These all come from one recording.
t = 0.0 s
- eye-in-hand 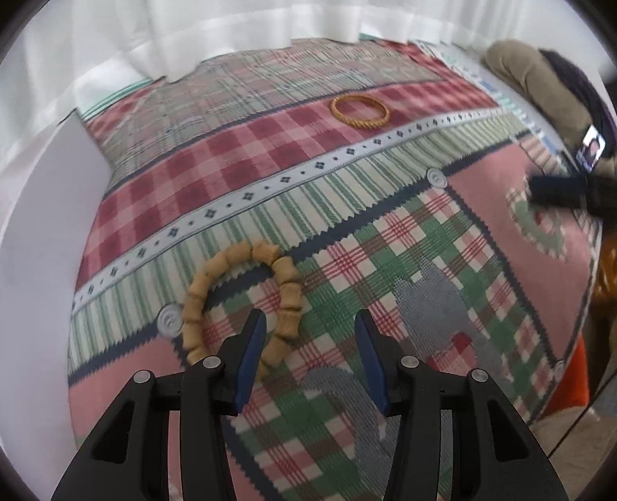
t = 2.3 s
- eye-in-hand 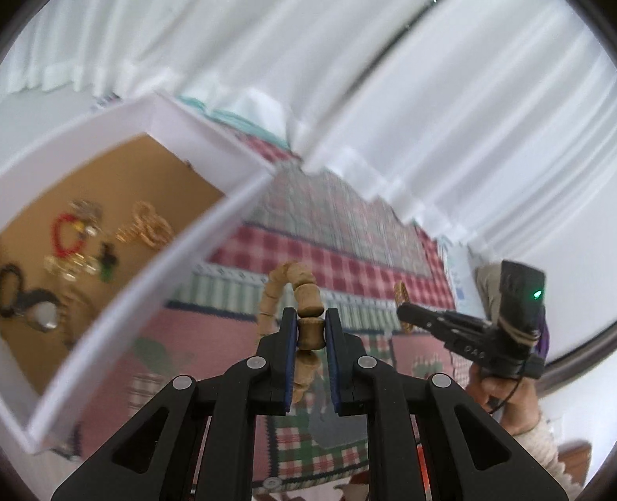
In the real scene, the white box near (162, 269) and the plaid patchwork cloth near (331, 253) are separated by 33.1 cm, point to point.
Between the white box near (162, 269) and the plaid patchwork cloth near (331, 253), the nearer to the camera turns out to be the white box.
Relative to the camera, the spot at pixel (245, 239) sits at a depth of 38.5 cm.
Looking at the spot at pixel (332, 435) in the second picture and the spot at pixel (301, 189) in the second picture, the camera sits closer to the spot at pixel (332, 435) in the second picture.
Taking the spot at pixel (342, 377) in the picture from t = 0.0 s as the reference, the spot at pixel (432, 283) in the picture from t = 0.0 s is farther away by 2.5 cm.
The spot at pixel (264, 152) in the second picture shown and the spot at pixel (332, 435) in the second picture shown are 58.0 cm apart.
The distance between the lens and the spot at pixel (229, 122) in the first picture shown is 22.6 cm.
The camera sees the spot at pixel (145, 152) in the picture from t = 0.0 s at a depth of 21.1 cm.
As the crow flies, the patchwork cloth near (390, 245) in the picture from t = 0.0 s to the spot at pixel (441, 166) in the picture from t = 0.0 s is 11.2 cm.
